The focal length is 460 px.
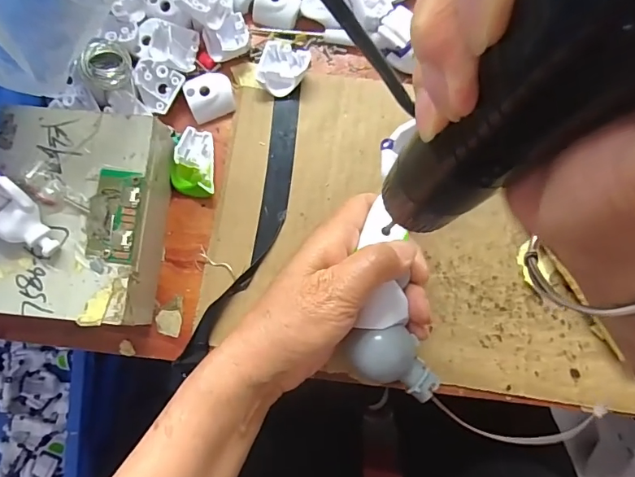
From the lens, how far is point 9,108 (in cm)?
25.7

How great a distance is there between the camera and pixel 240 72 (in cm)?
31.8

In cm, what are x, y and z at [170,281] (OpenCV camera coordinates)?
(-9.7, 2.8, 29.7)

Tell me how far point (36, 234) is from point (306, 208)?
159mm

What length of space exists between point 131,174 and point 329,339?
0.471 feet

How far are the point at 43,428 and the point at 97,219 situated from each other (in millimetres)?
430

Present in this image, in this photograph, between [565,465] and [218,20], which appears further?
[565,465]

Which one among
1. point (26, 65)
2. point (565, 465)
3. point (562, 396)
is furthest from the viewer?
point (565, 465)

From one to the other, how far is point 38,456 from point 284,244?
461 millimetres

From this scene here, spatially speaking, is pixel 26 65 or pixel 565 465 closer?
pixel 26 65

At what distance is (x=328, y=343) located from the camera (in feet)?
0.77

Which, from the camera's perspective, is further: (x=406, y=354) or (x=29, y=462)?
(x=29, y=462)

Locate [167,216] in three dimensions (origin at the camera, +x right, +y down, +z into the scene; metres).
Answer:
(-0.101, -0.015, 0.304)

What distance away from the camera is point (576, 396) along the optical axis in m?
0.29

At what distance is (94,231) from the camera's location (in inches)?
9.74

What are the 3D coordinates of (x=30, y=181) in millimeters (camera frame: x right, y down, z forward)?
(-164, -33, 252)

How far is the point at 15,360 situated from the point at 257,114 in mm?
473

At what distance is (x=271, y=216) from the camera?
0.30 m

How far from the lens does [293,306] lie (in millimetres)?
231

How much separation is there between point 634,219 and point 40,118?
0.29 meters

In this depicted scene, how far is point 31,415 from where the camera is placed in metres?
0.54

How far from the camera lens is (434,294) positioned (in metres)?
0.30

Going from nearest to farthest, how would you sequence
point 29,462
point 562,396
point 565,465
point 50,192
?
point 50,192
point 562,396
point 565,465
point 29,462
